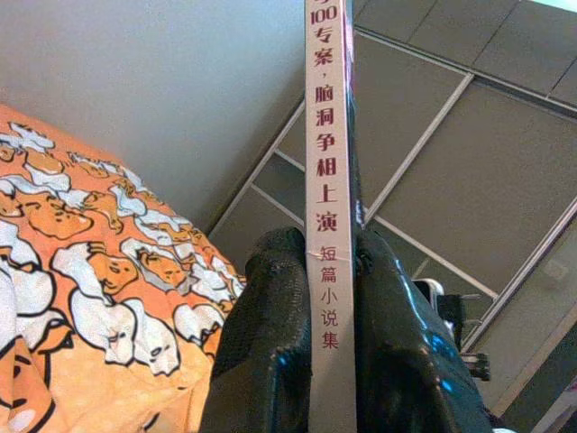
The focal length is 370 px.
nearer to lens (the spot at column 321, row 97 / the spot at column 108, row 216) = spot at column 321, row 97
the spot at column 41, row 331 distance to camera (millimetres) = 412
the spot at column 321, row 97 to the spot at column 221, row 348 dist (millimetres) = 57
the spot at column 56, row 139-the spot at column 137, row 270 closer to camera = spot at column 137, row 270
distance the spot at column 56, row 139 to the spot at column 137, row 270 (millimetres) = 606
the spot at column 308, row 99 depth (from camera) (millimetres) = 85
